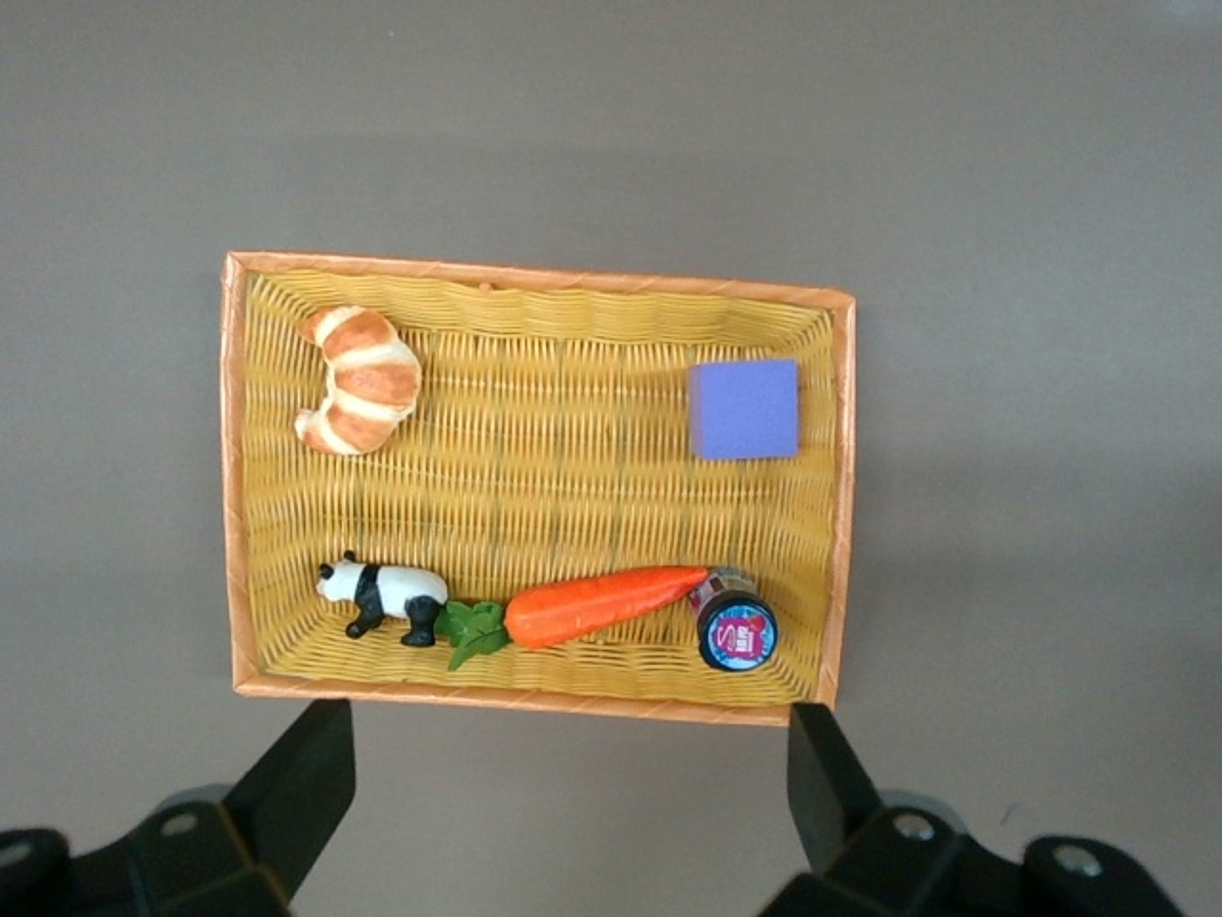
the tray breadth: 28 cm.
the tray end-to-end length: 40 cm.
